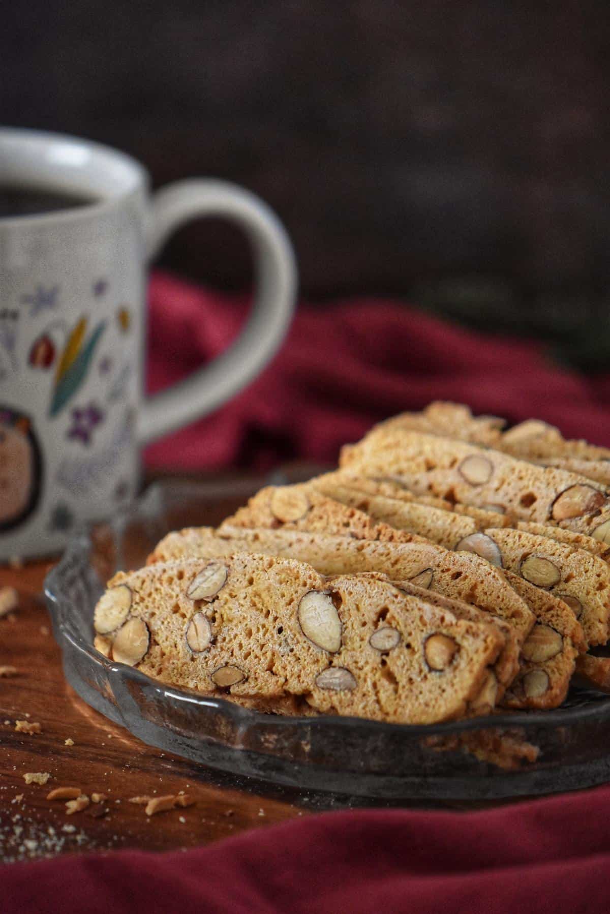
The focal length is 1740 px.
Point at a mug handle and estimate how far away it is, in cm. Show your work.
Pixel: (263, 306)
Endpoints: (208, 412), (241, 187)
Size in pixels = sqrt((241 - 208)^2 + (412 - 187)^2) = 227 px
True size ≈ 7.7 cm
Depth = focal length * true size / size in pixels = 1740 * 7.7 / 227 = 59.0 cm
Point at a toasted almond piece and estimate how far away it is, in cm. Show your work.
Pixel: (320, 620)
Endpoints: (309, 591), (333, 652)
Size in pixels = sqrt((333 - 309)^2 + (652 - 591)^2) = 66 px
True size ≈ 1.6 cm
Depth = focal length * true size / size in pixels = 1740 * 1.6 / 66 = 42.2 cm
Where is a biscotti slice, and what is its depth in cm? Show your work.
Pixel: (298, 639)
Endpoints: (98, 603), (487, 669)
Size in pixels = sqrt((487 - 98)^2 + (669 - 603)^2) = 395 px
True size ≈ 9.4 cm
Depth = focal length * true size / size in pixels = 1740 * 9.4 / 395 = 41.4 cm
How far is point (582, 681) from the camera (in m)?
0.418
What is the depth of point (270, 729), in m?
0.393
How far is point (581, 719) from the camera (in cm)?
39.1
